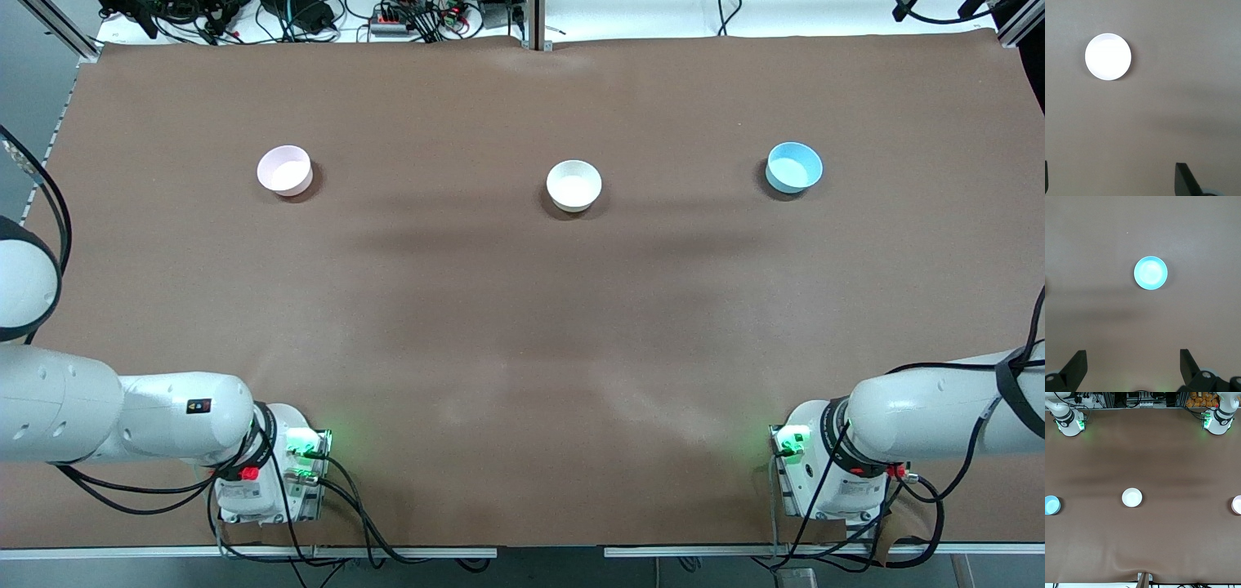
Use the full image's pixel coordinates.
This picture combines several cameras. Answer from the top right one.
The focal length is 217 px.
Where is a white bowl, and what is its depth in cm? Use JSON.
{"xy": [1107, 57], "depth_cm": 59.7}
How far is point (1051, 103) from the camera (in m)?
0.632
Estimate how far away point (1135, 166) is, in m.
0.649
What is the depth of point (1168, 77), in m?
0.600
